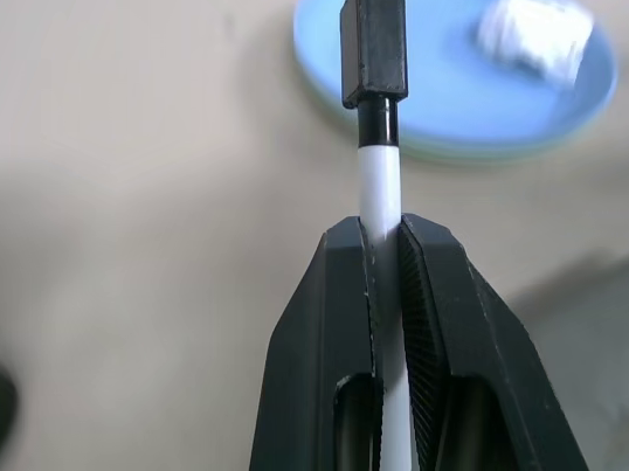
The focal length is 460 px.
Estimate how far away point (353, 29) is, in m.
0.110
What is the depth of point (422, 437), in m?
0.068
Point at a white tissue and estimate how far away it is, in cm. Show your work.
Pixel: (533, 27)
Endpoints: (485, 13), (584, 49)
Apparent size = √((584 − 485)² + (49 − 13)²) = 105 px
Physical size ≈ 6.4 cm
Distance from the camera = focal length × physical size ÷ apparent size = 460 × 6.4 ÷ 105 = 28.0 cm
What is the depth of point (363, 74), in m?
0.105
